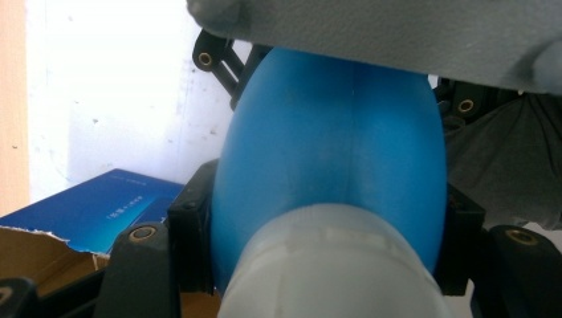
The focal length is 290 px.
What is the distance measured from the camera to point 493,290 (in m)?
0.061

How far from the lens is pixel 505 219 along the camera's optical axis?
1.380 feet

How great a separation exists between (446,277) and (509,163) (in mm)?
431

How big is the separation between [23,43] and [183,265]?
1.428ft

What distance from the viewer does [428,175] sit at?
72mm

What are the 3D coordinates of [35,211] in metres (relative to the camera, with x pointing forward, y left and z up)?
(0.256, 0.221, -0.046)

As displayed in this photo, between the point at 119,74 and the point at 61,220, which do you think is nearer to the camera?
the point at 61,220

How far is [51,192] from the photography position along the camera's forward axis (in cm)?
40.7

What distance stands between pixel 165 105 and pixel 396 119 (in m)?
0.339

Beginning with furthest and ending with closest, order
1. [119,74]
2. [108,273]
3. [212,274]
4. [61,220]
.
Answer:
[119,74]
[61,220]
[212,274]
[108,273]

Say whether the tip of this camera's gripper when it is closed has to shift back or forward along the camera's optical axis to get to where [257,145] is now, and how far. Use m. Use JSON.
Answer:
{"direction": "back", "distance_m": 0.042}

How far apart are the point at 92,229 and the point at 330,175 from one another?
26.2 cm

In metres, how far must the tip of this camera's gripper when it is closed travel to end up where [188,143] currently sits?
0.285

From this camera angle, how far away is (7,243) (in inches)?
10.12

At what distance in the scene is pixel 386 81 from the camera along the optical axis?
2.77 inches

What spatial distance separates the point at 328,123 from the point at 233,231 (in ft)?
0.114

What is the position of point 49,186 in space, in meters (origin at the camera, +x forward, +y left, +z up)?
(0.404, 0.328, -0.038)

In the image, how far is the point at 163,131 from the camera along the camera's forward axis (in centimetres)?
36.6

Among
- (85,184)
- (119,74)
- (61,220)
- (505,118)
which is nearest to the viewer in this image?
(61,220)

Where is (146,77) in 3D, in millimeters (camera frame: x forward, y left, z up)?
(348, 164, 100)

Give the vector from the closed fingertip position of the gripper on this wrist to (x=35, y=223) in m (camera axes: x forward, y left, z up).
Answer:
(0.127, 0.217, -0.046)

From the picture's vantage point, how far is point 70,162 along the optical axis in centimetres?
39.0

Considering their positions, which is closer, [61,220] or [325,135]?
[325,135]

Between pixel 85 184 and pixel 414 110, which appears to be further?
pixel 85 184

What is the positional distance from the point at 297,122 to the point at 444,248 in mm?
52

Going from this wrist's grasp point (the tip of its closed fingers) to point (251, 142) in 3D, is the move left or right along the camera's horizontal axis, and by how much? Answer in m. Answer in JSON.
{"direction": "left", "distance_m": 0.017}

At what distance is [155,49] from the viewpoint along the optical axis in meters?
0.338
